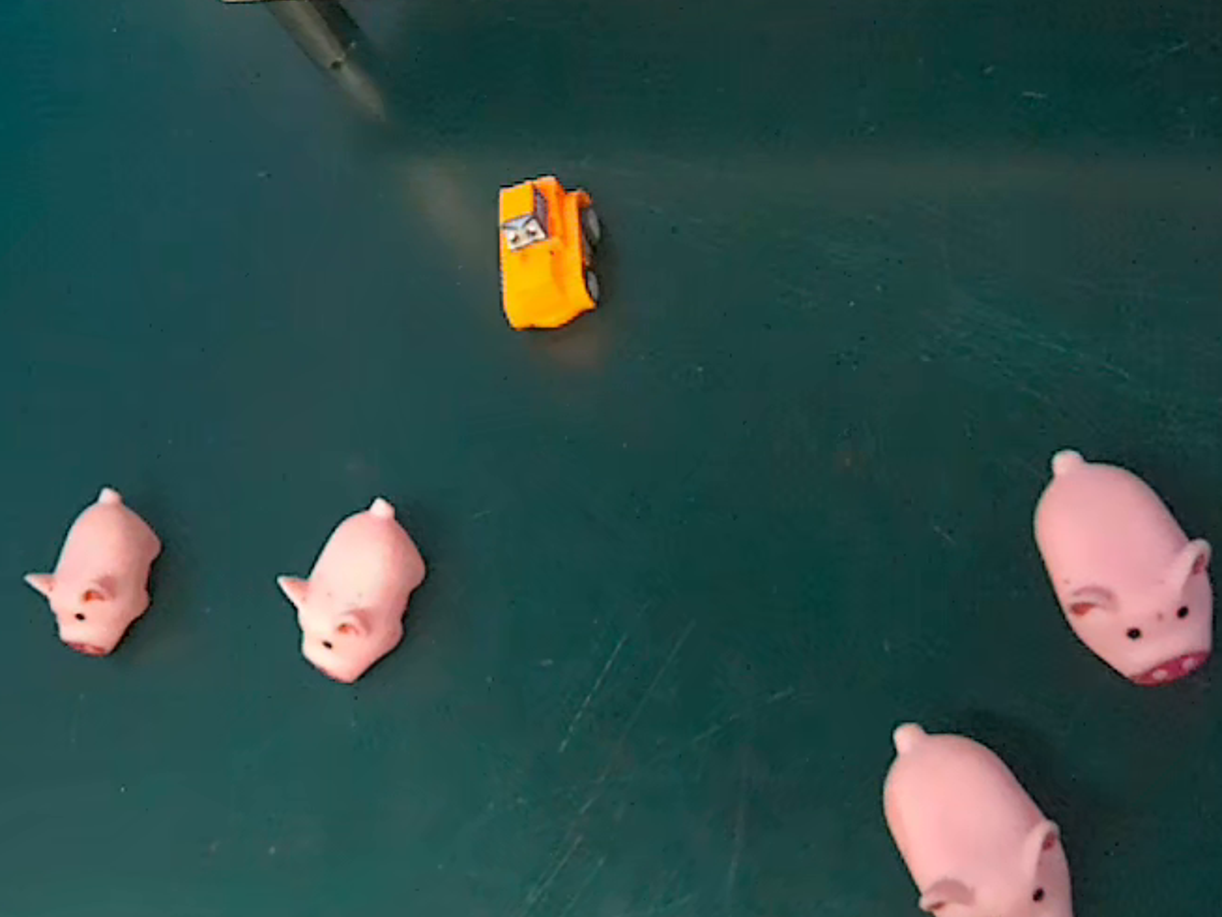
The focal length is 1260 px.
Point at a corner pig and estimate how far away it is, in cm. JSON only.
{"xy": [349, 603], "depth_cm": 37.5}
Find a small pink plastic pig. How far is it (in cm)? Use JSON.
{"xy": [985, 852], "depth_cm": 27.0}
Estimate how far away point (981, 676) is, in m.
0.310
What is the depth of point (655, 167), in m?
0.428
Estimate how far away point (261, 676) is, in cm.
40.4
